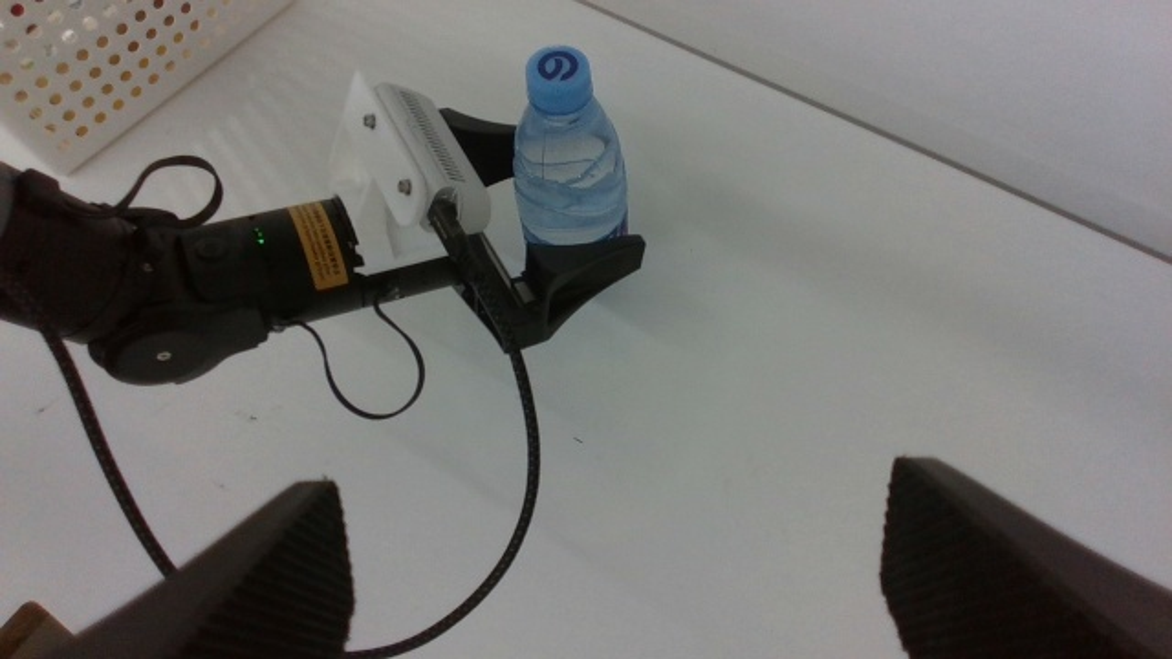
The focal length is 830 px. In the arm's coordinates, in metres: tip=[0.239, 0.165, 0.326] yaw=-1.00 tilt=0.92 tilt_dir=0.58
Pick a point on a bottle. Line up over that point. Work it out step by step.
Bottle: at (572, 174)
Spot straight below the gripper: below the picture
Error right in the picture ~ -0.017 m
Error up in the picture ~ 0.277 m
Picture right, in the arm's axes = (cos(yaw), sin(yaw)) = (cos(-1.00), sin(-1.00)) = (0.540, -0.841)
Picture up, in the arm's axes = (-sin(yaw), cos(yaw)) = (0.841, 0.540)
Move = error right * picture right + error up * picture up = -0.017 * (0.540, -0.841) + 0.277 * (0.841, 0.540) = (0.224, 0.164) m
Goal = tip + move = (0.239, 0.165) + (0.224, 0.164) = (0.463, 0.329) m
Length of the move = sqrt(0.224**2 + 0.164**2) = 0.278 m
Lined up to begin with (within 0.02 m)? 0.278 >= 0.02, so no
